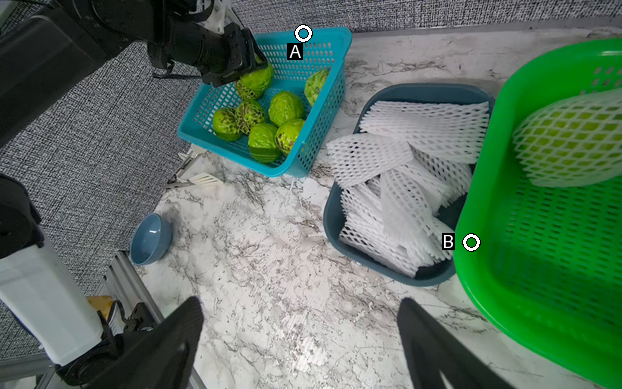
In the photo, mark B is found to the right of the gripper.
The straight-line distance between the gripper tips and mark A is 44.3 cm.
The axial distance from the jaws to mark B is 9.8 cm.
